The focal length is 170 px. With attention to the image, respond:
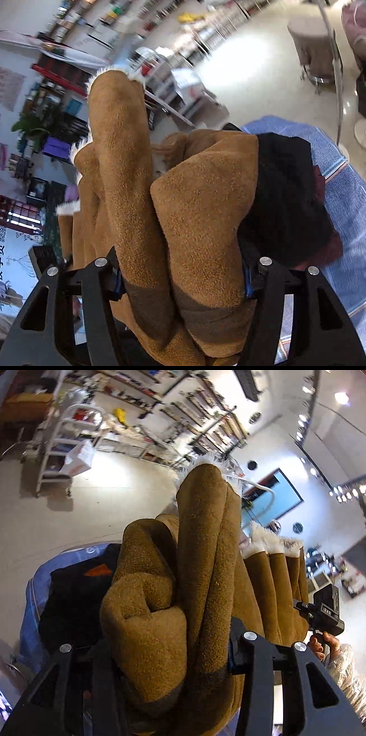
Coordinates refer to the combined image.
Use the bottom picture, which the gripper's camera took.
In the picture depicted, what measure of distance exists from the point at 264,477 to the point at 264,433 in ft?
5.076

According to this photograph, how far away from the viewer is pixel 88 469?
40.73 inches

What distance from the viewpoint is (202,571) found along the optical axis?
0.082 meters

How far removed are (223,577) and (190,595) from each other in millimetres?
18

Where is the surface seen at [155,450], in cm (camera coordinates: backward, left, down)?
(-272.3, 49.0, -186.7)

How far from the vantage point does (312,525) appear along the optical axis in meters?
4.181

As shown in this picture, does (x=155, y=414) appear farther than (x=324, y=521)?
No

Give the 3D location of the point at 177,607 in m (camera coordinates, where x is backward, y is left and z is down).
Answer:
(-0.081, 0.003, 0.027)

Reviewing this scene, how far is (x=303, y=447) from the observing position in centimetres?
350.4

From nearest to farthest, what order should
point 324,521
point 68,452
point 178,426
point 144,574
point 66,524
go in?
1. point 144,574
2. point 68,452
3. point 66,524
4. point 178,426
5. point 324,521

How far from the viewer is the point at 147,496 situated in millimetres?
2187

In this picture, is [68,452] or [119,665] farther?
[68,452]

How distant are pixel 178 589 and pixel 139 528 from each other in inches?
1.84

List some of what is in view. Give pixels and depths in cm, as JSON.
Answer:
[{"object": "white trolley", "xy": [59, 441], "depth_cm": 80.5}, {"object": "brown coat", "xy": [207, 567], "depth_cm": 8.3}]

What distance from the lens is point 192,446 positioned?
3494mm

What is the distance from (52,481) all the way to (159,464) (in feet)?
8.283

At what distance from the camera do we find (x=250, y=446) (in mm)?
4428

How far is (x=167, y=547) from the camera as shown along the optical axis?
10.9cm
